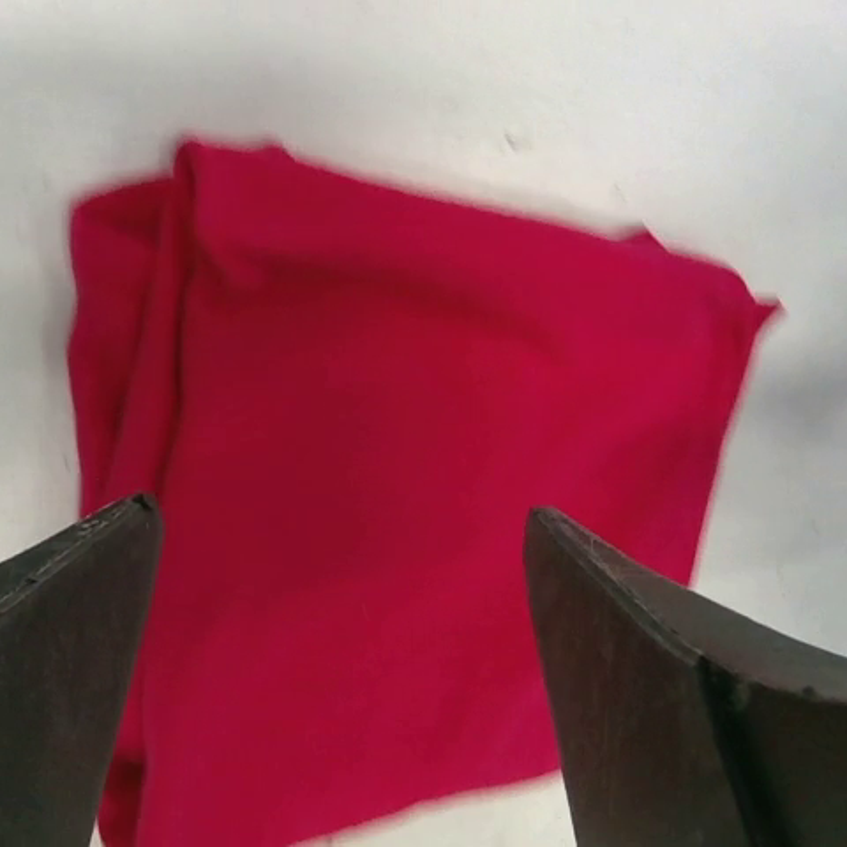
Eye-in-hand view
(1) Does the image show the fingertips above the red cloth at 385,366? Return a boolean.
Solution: False.
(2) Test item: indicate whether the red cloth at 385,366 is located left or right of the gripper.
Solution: I'd say right.
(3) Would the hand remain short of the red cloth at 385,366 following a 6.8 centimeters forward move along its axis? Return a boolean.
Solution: True
